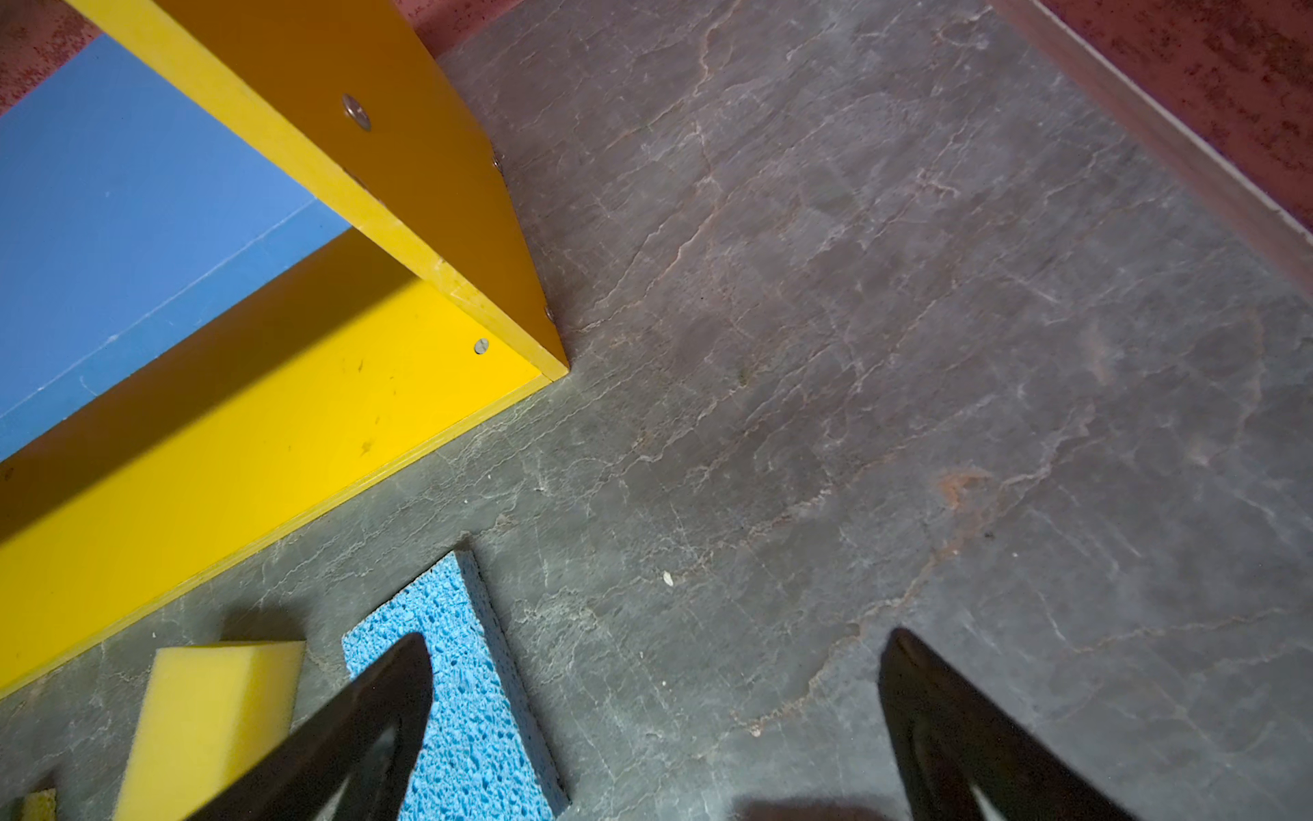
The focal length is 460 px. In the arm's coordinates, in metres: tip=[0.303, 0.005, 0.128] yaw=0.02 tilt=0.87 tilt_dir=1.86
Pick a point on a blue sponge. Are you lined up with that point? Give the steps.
Blue sponge: pixel (485, 771)
Going straight down, the gripper lands at: (734, 627)
Offset right in the image ~ -0.109 m
Offset up in the image ~ -0.055 m
Image right, in the arm's axes = (cos(yaw), sin(yaw)) = (cos(0.02), sin(0.02)) = (1.000, 0.020)
Image up, in the arm's axes = (-sin(yaw), cos(yaw)) = (-0.020, 1.000)
Move = offset right * image right + offset up * image up = -0.109 * (1.000, 0.020) + (-0.055) * (-0.020, 1.000) = (-0.108, -0.057) m
Target = tip + move = (0.303, 0.005) + (-0.108, -0.057) = (0.195, -0.052) m
Distance to move = sqrt((-0.108)**2 + (-0.057)**2) = 0.122 m
Lined up (within 0.02 m)? 0.122 >= 0.02, so no
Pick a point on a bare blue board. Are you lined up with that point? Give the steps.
Bare blue board: pixel (152, 220)
Going straight down, the gripper lands at: (734, 627)
Offset right in the image ~ -0.165 m
Offset up in the image ~ 0.120 m
Image right, in the arm's axes = (cos(yaw), sin(yaw)) = (cos(0.02), sin(0.02)) = (1.000, 0.020)
Image up, in the arm's axes = (-sin(yaw), cos(yaw)) = (-0.020, 1.000)
Move = offset right * image right + offset up * image up = -0.165 * (1.000, 0.020) + 0.120 * (-0.020, 1.000) = (-0.167, 0.117) m
Target = tip + move = (0.303, 0.005) + (-0.167, 0.117) = (0.136, 0.122) m
Distance to move = sqrt((-0.167)**2 + 0.117**2) = 0.204 m
Lined up (within 0.02 m)? 0.204 >= 0.02, so no
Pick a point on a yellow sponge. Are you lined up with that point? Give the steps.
Yellow sponge: pixel (221, 691)
Going straight down, the gripper lands at: (734, 627)
Offset right in the image ~ -0.255 m
Offset up in the image ~ -0.032 m
Image right, in the arm's axes = (cos(yaw), sin(yaw)) = (cos(0.02), sin(0.02)) = (1.000, 0.020)
Image up, in the arm's axes = (-sin(yaw), cos(yaw)) = (-0.020, 1.000)
Move = offset right * image right + offset up * image up = -0.255 * (1.000, 0.020) + (-0.032) * (-0.020, 1.000) = (-0.254, -0.037) m
Target = tip + move = (0.303, 0.005) + (-0.254, -0.037) = (0.049, -0.032) m
Distance to move = sqrt((-0.254)**2 + (-0.037)**2) = 0.257 m
Lined up (within 0.02 m)? 0.257 >= 0.02, so no
